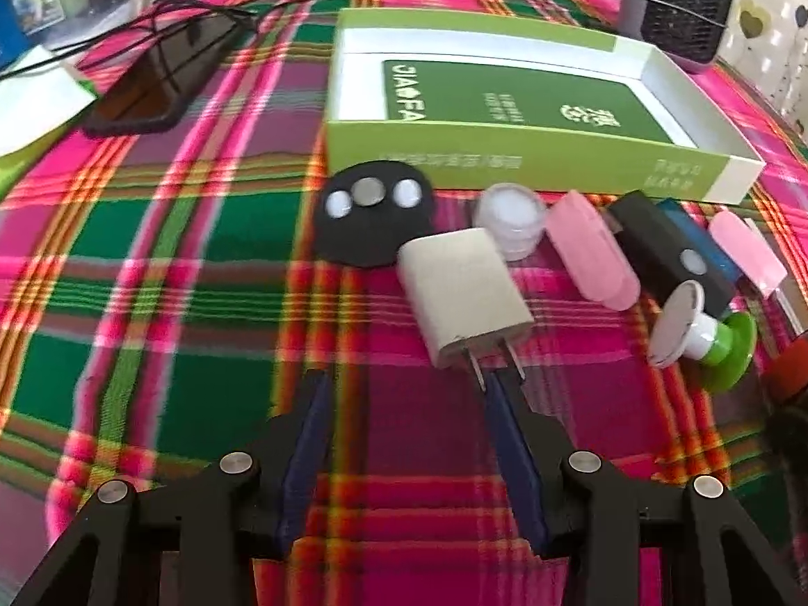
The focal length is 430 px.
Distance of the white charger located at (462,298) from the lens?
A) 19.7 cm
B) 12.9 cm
B
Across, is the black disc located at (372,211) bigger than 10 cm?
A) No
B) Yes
A
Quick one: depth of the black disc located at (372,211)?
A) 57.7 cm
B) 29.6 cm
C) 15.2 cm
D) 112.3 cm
C
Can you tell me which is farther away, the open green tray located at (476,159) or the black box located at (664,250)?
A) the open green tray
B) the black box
A
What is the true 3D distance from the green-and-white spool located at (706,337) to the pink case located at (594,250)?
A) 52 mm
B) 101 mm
A
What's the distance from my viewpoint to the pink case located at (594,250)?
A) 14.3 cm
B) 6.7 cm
A
